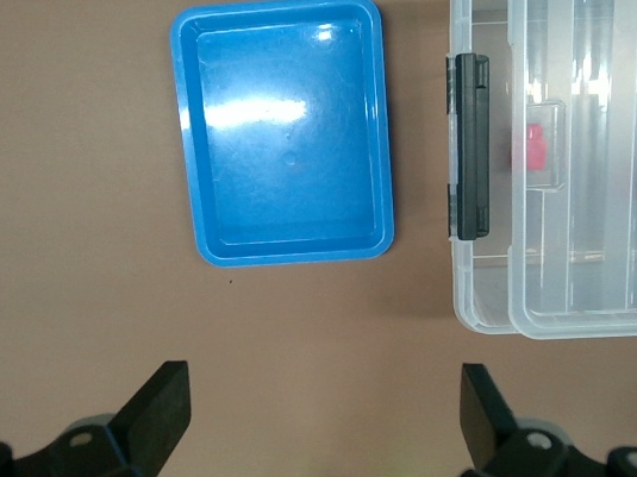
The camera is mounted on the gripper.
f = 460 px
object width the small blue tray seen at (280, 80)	26 centimeters.
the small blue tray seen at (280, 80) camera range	60 centimeters.
